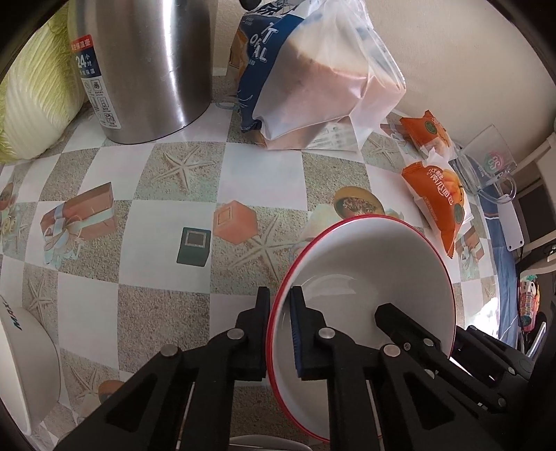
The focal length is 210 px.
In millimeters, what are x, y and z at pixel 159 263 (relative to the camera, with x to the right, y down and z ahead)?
(-76, 17, 123)

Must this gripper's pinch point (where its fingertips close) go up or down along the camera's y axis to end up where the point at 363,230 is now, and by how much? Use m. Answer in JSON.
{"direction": "up", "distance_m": 0.039}

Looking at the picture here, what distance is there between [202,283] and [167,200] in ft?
0.21

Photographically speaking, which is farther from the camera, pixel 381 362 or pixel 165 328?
pixel 165 328

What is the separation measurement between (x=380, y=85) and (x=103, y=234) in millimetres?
216

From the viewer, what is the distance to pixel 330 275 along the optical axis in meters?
0.14

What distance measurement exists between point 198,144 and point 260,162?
0.06m

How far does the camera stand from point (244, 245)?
0.457 ft

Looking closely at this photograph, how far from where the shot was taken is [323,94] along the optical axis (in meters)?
0.10

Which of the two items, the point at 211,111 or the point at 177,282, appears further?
the point at 211,111

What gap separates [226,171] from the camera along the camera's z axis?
15.4 cm

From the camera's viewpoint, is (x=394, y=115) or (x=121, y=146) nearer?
(x=121, y=146)

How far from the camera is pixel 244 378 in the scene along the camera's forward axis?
0.216 feet

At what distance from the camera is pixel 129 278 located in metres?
0.12

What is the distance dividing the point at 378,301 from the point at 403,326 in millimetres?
34

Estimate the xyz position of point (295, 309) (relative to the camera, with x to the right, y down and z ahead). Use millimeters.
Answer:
(9, 33, 95)

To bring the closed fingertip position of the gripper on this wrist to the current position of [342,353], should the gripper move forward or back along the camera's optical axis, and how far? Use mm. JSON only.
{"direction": "back", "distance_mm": 65}

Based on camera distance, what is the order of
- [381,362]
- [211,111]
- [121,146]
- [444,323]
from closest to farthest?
[381,362]
[444,323]
[121,146]
[211,111]

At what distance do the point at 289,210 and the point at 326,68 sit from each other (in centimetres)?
10.1

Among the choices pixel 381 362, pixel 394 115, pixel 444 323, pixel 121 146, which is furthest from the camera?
pixel 394 115

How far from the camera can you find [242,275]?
13.3 cm

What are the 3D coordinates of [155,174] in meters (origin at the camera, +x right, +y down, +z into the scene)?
(-0.095, -0.050, 0.141)

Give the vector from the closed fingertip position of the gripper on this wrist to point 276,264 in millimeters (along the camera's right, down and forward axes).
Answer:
(0, -18, 9)

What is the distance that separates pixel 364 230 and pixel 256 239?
70mm

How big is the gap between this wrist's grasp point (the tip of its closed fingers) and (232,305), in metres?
0.03

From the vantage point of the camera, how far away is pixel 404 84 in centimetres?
10.9

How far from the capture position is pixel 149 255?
123 millimetres
